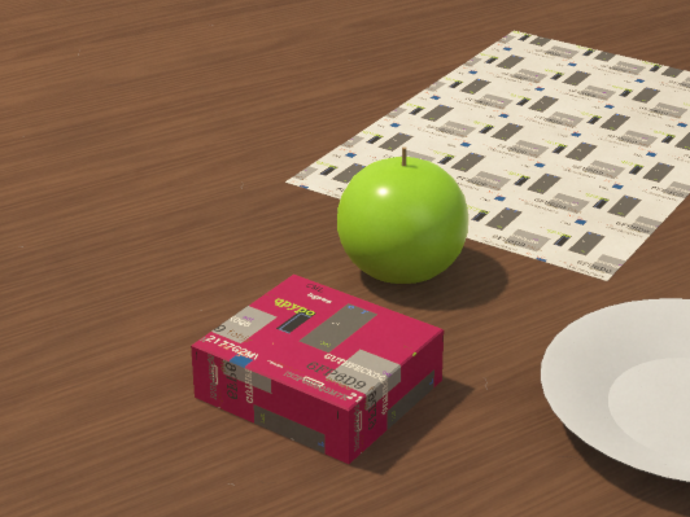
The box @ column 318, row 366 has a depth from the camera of 63.6cm.
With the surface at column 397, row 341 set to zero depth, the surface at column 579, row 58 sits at 36.9cm.
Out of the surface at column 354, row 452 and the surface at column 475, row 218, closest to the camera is the surface at column 354, row 452.
